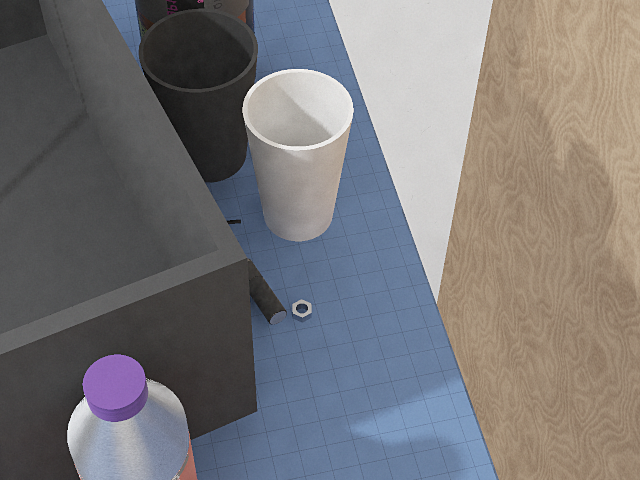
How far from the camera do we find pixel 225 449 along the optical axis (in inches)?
27.10

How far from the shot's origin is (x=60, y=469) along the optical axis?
643 millimetres

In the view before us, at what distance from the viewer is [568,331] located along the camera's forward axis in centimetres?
110.3

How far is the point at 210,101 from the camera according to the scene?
73.2 cm

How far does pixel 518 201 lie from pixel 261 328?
518 millimetres

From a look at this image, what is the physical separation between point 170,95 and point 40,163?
0.483 ft

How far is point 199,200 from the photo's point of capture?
1.934 ft

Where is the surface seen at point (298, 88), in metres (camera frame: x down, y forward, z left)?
(-0.102, 0.740, 0.015)

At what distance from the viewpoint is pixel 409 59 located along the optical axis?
2007 mm

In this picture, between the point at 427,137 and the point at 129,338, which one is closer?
the point at 129,338

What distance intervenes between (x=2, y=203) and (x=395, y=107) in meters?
1.212

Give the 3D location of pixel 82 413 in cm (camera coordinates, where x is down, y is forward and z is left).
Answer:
(8.7, 55.2, 11.9)

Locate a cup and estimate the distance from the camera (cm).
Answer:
(291, 170), 70.9 cm

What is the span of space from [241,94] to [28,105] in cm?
20.6

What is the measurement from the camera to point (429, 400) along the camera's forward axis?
0.711m

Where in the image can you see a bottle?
(129, 426)

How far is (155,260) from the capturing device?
2.525 feet

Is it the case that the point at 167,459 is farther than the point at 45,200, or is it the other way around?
the point at 45,200

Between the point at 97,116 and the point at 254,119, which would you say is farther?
the point at 97,116
